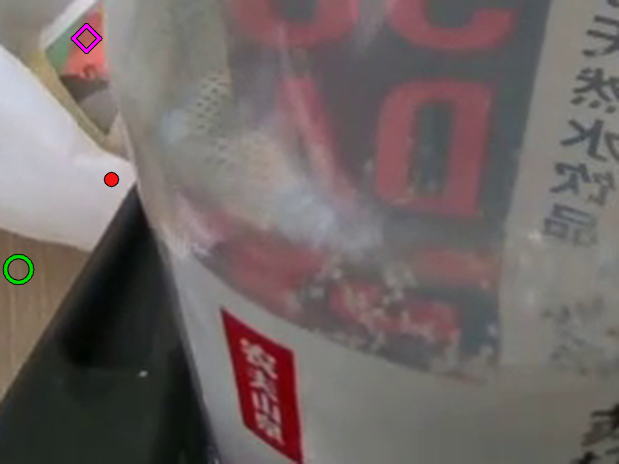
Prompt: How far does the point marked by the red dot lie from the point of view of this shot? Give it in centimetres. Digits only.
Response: 23.8

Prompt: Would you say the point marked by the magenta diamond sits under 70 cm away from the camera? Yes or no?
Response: Yes.

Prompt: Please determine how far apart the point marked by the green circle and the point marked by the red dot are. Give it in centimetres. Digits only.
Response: 7.7

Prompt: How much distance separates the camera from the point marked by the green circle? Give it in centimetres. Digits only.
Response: 29.4

